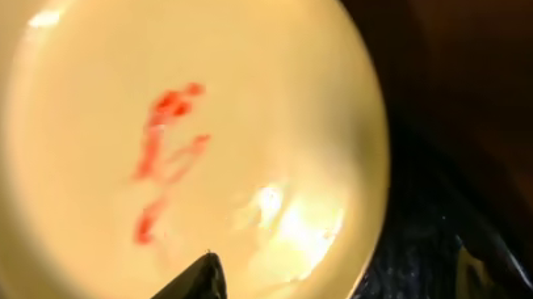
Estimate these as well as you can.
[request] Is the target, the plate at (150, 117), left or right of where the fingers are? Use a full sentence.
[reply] Compared with the jaws, the plate at (150, 117) is off to the left.
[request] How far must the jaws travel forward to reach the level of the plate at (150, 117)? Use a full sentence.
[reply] The plate at (150, 117) lies ahead of the gripper tips, along the gripper axis, by 0.095 meters.
